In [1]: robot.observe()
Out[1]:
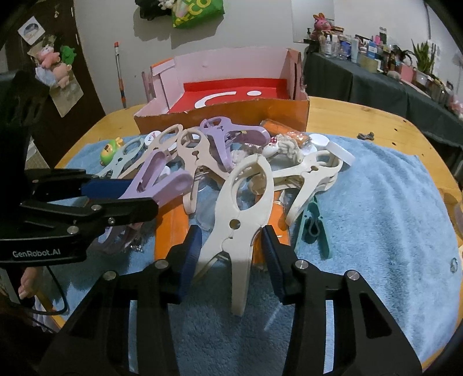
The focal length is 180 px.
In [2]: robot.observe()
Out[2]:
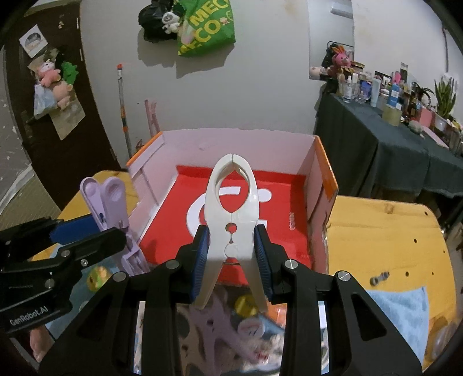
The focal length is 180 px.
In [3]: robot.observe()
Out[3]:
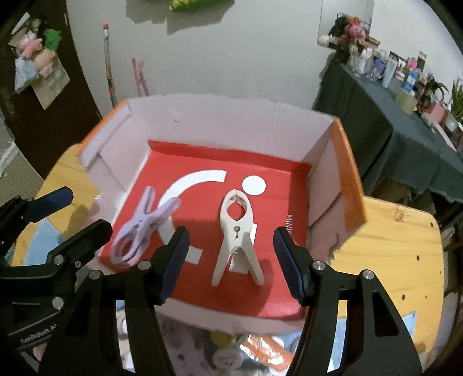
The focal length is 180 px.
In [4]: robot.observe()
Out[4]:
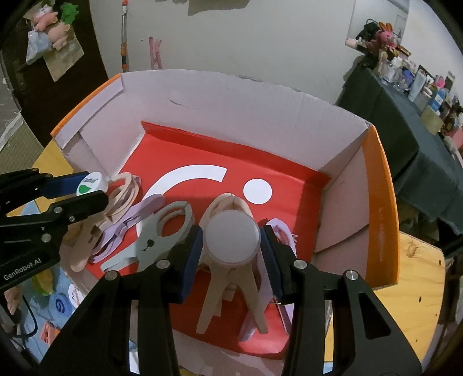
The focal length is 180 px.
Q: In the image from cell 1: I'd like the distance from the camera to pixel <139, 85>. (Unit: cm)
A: about 115.8 cm
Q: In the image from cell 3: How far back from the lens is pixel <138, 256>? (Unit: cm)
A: about 17.6 cm
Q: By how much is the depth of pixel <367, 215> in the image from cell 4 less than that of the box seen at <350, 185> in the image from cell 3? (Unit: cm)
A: 2.9 cm
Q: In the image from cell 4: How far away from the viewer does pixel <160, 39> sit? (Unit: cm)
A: about 76.7 cm
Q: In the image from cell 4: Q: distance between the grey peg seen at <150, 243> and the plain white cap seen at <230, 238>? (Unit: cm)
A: about 8.3 cm
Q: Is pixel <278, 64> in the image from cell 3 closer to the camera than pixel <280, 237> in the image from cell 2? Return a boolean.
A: false
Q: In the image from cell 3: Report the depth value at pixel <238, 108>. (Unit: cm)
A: about 19.7 cm
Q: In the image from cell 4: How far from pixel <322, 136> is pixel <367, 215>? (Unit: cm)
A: about 8.5 cm
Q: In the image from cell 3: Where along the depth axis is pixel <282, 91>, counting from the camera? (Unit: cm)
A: about 92.0 cm
